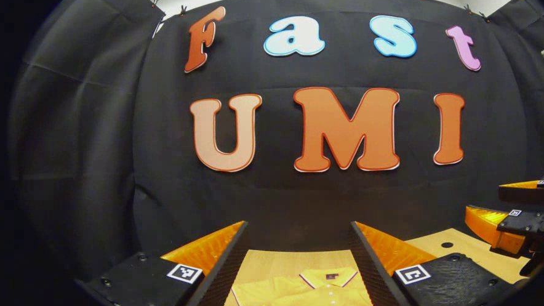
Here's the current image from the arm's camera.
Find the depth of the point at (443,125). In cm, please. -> 56.6 centimetres.
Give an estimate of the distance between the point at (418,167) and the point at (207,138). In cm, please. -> 85.4 centimetres.
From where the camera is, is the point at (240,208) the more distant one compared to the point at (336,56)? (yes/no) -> Yes.
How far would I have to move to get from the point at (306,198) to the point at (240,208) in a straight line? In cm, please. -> 26.7 centimetres.
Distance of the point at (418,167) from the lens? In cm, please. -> 61.2 centimetres.
